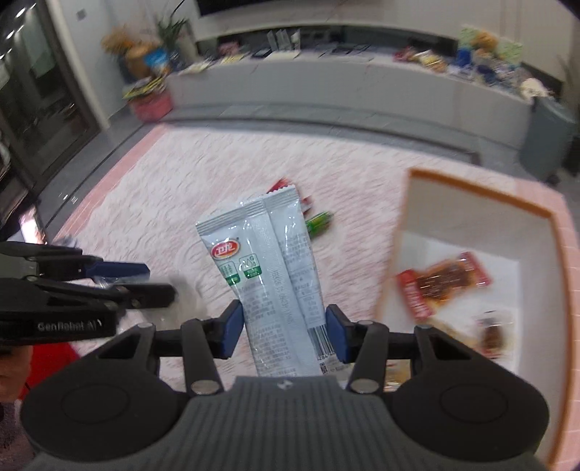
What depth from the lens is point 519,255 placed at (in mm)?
280

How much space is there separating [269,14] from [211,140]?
1.390 metres

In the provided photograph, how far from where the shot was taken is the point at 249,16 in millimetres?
1320

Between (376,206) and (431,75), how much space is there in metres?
1.185

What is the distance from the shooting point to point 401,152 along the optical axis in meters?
0.481

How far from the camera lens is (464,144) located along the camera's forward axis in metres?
1.163

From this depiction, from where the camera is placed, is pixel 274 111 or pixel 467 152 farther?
pixel 274 111

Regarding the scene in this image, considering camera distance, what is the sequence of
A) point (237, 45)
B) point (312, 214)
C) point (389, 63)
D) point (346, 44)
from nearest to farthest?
point (312, 214), point (389, 63), point (346, 44), point (237, 45)

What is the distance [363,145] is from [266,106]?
52.94 inches

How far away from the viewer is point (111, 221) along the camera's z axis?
1.603 ft

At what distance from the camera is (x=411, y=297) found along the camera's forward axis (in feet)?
0.987

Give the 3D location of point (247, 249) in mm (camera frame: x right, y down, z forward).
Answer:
(-18, 2, 118)

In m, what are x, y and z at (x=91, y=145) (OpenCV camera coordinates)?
(-1.981, -0.989, 2.060)

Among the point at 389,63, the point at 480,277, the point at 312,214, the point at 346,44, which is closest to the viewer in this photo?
the point at 480,277

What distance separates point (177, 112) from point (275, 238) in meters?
2.265

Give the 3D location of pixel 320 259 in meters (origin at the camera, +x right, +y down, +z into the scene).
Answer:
(0.043, 0.021, 0.360)

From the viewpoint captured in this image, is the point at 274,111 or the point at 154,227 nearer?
the point at 154,227

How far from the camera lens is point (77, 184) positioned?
1.612 meters

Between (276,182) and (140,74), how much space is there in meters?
2.170

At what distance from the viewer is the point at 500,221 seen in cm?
26.2

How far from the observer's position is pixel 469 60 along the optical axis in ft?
3.257

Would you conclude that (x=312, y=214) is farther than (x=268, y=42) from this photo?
No

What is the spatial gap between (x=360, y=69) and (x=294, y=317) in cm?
149.8
